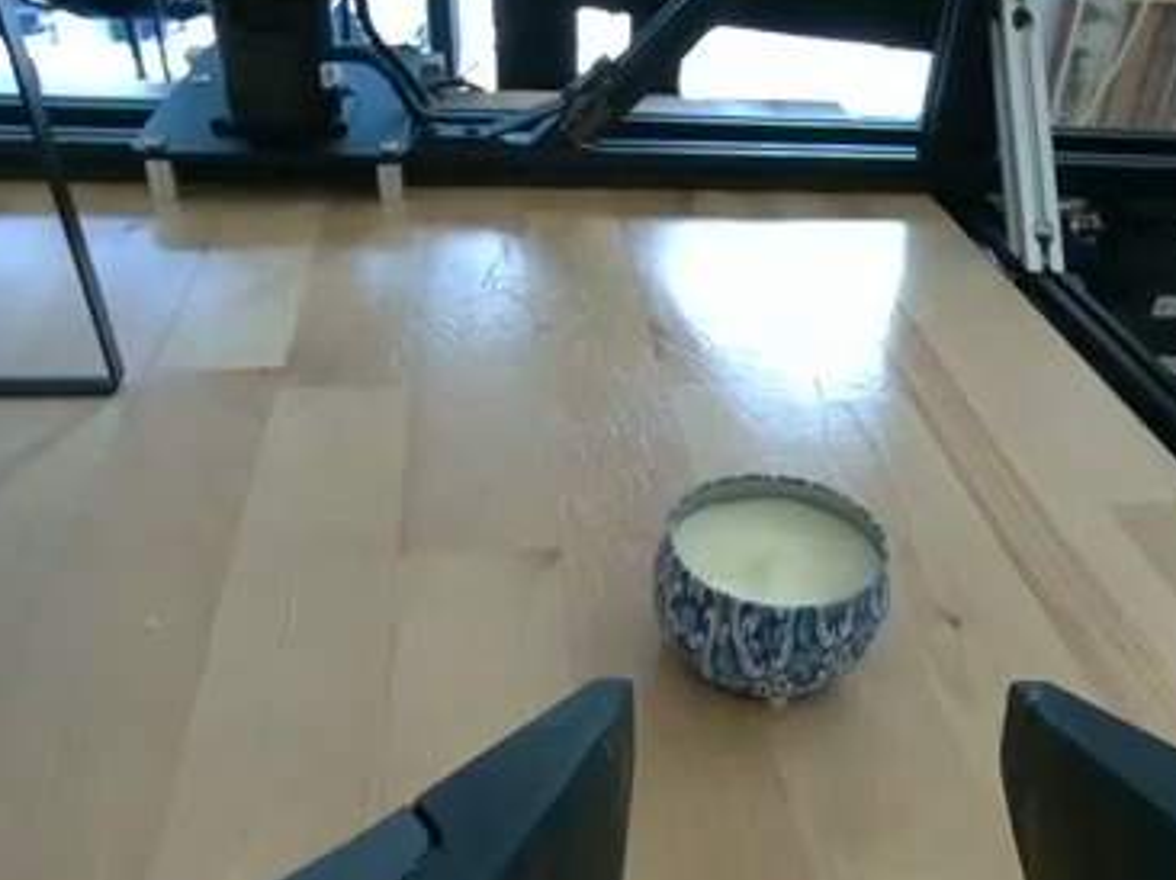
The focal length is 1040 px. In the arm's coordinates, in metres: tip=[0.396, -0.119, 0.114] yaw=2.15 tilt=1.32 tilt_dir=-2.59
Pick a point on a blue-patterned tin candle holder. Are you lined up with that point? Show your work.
Blue-patterned tin candle holder: pixel (775, 586)
Where the gripper would land if lowered straight down: below the image
Offset right in the image: about 0.011 m
Offset up in the image: about 0.132 m
Image right, in the arm's axes = (cos(yaw), sin(yaw)) = (cos(2.15), sin(2.15)) = (-0.547, 0.837)
Image up, in the arm's axes = (-sin(yaw), cos(yaw)) = (-0.837, -0.547)
Move = offset right * image right + offset up * image up = 0.011 * (-0.547, 0.837) + 0.132 * (-0.837, -0.547) = (-0.117, -0.063) m
Target = tip + move = (0.396, -0.119) + (-0.117, -0.063) = (0.279, -0.182) m
Distance to move = sqrt((-0.117)^2 + (-0.063)^2) = 0.133 m
Lined up (within 0.02 m)? 0.133 >= 0.02, so no
